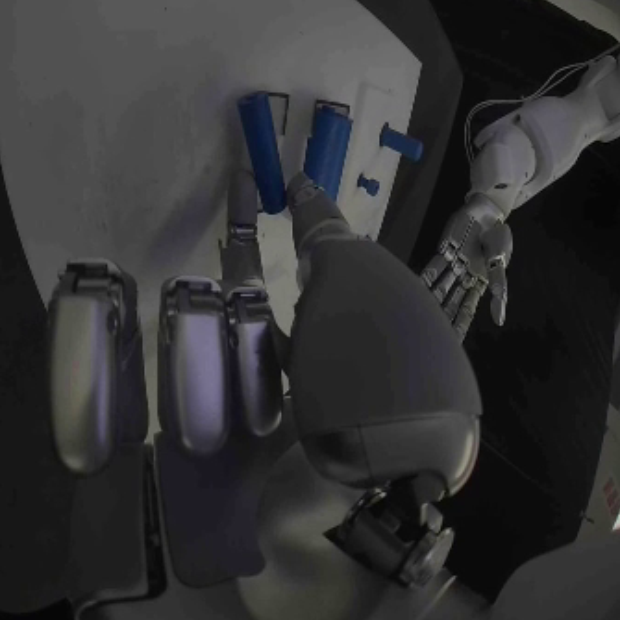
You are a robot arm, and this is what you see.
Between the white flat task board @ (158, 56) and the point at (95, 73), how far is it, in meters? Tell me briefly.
About 0.027 m, straight-line.
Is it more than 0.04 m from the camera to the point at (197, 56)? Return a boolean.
true
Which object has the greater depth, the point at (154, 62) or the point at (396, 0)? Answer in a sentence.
The point at (396, 0) is deeper.
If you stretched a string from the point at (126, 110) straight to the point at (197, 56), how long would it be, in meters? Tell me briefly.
Looks like 0.038 m.
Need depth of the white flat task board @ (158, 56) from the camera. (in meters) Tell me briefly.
Roughly 0.066 m.
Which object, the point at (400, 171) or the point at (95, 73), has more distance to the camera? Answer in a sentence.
The farther one is the point at (400, 171).
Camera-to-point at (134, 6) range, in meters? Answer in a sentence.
The point at (134, 6) sits about 0.047 m away.
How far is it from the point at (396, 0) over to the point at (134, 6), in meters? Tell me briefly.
About 0.249 m apart.
